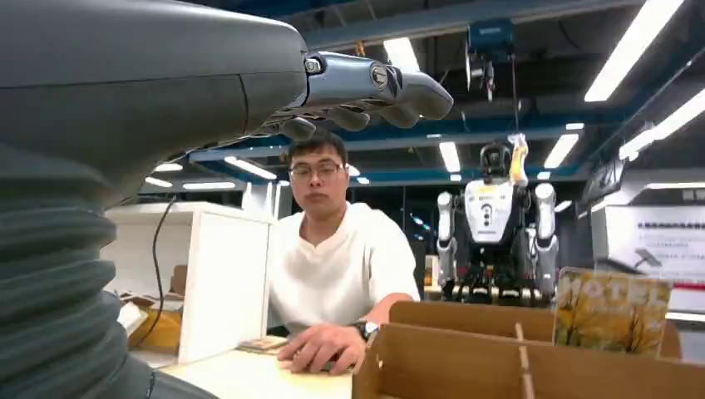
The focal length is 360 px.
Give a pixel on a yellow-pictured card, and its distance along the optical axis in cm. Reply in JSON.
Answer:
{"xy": [611, 309], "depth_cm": 20.0}

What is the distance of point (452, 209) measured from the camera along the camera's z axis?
7.047 feet

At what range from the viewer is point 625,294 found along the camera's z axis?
0.650 ft

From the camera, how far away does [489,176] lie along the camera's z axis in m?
2.049

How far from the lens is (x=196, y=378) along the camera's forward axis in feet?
1.562

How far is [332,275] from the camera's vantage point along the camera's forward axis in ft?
3.251

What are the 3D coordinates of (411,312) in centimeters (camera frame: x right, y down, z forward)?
(4.6, 8.6, 28.0)

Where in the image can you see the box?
(465, 366)

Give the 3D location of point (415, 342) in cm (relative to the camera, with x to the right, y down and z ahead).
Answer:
(4.3, 9.5, 24.3)

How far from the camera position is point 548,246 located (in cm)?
180.0

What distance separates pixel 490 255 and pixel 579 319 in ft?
6.237

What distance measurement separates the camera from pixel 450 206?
2.149 metres

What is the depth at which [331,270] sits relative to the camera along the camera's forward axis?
0.991 m
